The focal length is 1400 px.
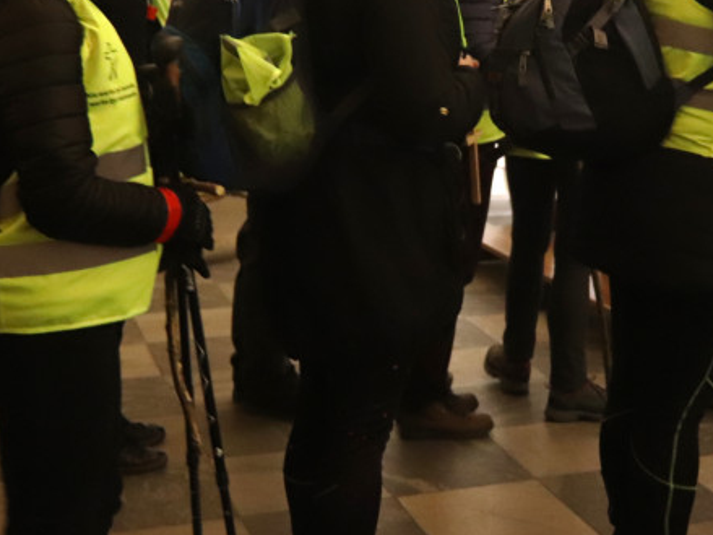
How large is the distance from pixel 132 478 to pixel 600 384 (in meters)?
1.55

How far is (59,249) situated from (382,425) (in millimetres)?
749

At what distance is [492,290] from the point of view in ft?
18.8

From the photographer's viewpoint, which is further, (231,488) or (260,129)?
(231,488)

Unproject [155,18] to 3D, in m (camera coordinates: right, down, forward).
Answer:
(-0.36, -0.44, 2.49)

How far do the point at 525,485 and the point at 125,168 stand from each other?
1.84 m

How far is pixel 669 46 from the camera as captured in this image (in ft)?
8.27

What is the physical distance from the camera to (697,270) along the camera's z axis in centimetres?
251

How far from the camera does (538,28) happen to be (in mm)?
2497

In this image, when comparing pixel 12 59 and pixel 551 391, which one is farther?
pixel 551 391

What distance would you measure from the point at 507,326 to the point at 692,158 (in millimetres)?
1830

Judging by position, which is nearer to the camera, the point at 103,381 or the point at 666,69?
the point at 103,381

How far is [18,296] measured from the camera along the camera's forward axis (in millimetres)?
2053

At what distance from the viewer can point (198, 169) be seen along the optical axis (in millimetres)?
2348

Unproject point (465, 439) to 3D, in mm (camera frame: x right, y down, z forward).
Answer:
(309, 484, 3966)

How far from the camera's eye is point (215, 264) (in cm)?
634

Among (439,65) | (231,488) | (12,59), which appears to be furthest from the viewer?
(231,488)

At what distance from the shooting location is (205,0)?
2431mm

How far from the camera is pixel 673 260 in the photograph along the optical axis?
8.29ft

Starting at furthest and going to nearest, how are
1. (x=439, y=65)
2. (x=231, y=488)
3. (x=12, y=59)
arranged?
(x=231, y=488)
(x=439, y=65)
(x=12, y=59)

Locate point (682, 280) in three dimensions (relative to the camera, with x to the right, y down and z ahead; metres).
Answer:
(0.60, 0.02, 2.52)

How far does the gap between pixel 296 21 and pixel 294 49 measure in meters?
0.05

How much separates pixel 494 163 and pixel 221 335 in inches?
58.4
